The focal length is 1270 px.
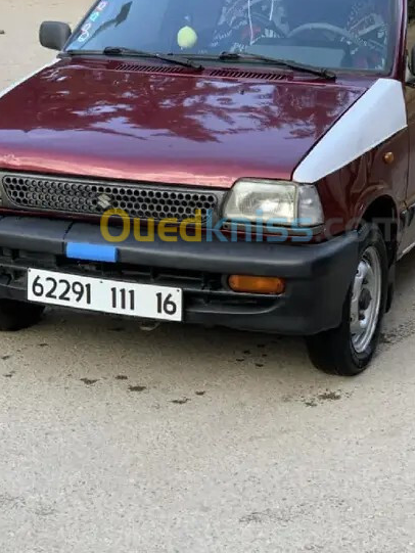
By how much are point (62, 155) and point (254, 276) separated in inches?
34.4

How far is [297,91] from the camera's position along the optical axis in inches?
206

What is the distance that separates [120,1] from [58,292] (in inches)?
72.6

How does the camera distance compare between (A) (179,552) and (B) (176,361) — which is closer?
(A) (179,552)

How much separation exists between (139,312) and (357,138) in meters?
1.09

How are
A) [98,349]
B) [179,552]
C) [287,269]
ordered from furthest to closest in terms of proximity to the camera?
1. [98,349]
2. [287,269]
3. [179,552]

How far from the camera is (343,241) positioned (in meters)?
4.75

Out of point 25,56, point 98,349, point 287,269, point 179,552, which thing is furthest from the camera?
point 25,56

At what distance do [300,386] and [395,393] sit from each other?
38 centimetres

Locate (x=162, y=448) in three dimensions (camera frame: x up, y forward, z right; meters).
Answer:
(-0.60, 4.51, -0.16)

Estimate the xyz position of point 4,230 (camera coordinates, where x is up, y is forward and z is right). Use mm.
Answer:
(178, 4914, -781)

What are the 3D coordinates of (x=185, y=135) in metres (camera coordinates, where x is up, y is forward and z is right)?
(0.54, 4.85, -0.08)

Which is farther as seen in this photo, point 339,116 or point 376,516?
point 339,116

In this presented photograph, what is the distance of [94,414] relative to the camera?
15.7 feet

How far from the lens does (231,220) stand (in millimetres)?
4640

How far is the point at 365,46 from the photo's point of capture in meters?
5.56

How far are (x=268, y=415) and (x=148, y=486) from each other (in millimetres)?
753

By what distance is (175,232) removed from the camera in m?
4.71

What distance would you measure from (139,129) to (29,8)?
12.0 m

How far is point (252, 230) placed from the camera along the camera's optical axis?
4.64m

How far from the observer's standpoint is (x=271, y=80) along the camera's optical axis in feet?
17.6

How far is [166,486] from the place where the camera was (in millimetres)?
4222

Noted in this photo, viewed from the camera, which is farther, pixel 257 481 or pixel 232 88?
pixel 232 88
